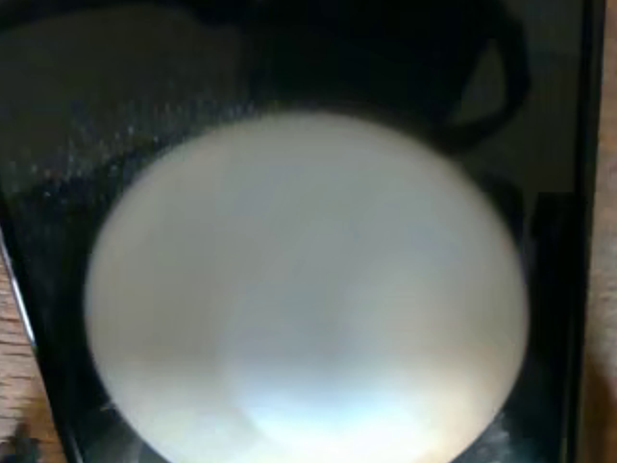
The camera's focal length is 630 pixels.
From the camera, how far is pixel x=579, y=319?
Around 8.4 cm.

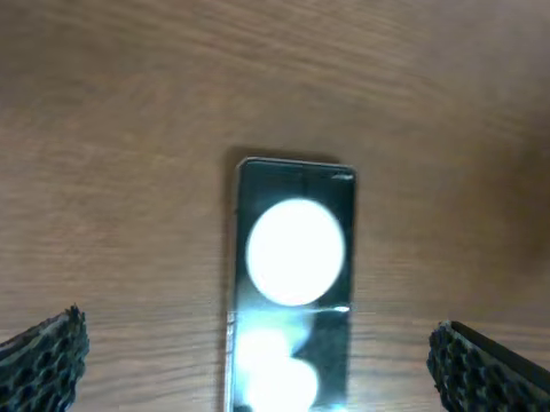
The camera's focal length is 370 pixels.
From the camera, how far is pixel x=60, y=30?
Around 16.3 cm.

